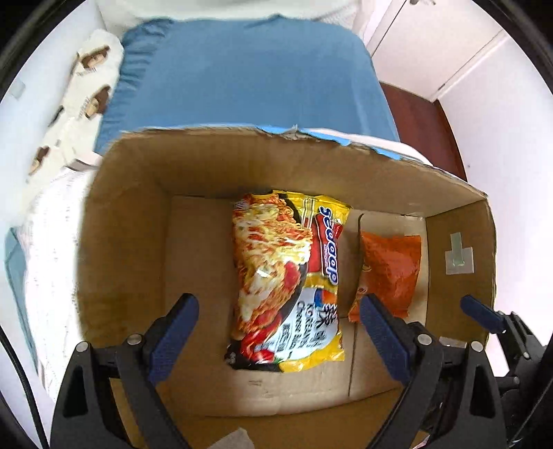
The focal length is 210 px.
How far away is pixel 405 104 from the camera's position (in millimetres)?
1246

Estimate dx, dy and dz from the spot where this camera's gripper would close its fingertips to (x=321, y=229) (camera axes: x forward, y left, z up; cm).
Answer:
(4.1, -3.7, 3.9)

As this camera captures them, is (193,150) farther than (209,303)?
No

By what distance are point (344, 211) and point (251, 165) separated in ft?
0.326

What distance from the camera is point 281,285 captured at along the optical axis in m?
0.156

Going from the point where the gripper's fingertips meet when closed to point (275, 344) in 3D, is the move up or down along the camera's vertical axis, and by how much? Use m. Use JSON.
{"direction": "down", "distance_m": 0.055}

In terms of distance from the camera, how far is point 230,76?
60.1 cm

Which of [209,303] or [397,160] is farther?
[209,303]

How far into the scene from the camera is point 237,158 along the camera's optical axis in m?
0.125

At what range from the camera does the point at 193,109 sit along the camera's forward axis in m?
0.581

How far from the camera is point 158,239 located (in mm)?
162

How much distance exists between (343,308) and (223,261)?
0.124m

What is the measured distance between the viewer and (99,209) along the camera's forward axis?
8.9 centimetres

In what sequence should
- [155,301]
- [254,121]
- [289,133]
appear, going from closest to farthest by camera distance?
1. [289,133]
2. [155,301]
3. [254,121]

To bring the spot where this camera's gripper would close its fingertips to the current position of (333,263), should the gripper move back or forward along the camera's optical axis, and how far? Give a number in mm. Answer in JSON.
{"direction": "forward", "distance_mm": 40}

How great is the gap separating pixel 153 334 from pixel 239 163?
0.110 m

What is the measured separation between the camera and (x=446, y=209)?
0.614 feet

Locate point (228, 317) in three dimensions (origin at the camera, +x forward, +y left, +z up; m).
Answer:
(0.177, 0.042, -0.075)

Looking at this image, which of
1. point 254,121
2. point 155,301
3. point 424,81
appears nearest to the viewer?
point 155,301

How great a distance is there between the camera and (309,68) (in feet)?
2.074

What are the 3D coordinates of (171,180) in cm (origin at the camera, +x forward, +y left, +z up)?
(15.0, 8.2, 4.3)

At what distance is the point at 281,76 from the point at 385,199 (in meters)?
0.704

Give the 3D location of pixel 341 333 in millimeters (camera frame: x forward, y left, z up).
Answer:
(179, -62, -94)

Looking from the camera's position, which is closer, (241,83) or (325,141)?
(325,141)

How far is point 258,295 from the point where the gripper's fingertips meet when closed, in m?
0.030

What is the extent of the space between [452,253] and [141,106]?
0.936 meters

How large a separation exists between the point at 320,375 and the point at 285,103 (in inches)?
28.48
